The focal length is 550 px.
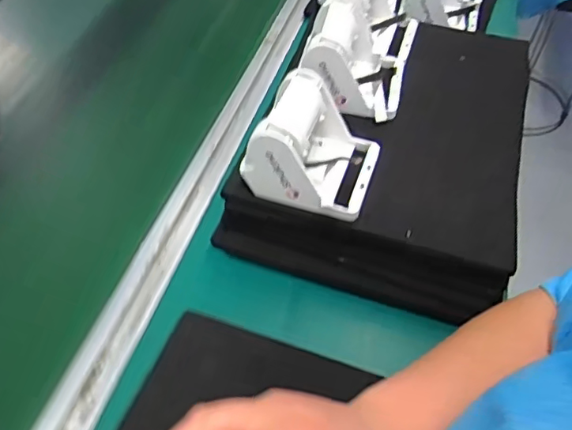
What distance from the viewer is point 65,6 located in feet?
3.010

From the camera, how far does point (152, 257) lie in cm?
51.5

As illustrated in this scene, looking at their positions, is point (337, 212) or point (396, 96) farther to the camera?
point (396, 96)

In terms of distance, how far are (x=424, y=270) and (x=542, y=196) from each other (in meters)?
1.674

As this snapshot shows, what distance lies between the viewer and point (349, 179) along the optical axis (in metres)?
0.454

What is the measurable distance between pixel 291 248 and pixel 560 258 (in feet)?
5.945

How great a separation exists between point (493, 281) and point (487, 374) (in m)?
0.106

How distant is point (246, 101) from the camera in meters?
0.685

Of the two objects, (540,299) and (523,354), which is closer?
(523,354)

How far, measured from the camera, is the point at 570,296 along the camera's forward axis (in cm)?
36.8

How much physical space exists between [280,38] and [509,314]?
1.745 ft

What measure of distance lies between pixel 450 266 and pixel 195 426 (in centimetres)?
26.3

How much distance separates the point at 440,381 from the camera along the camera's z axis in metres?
0.355

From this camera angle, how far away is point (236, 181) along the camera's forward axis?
1.552 feet

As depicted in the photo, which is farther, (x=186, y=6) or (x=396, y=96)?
(x=186, y=6)

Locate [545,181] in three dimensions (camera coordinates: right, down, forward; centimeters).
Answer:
(90.0, -11.6, 191.0)

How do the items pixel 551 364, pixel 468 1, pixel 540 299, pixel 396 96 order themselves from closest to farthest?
pixel 551 364 → pixel 540 299 → pixel 396 96 → pixel 468 1

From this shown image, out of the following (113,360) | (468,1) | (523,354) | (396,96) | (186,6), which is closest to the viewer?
(523,354)

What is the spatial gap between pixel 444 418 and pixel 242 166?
249 mm

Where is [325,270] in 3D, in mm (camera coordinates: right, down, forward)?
(35, 50, 495)

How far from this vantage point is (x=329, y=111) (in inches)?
19.03

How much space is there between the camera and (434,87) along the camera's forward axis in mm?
585

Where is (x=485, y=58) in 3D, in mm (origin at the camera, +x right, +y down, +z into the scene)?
(225, -177, 622)
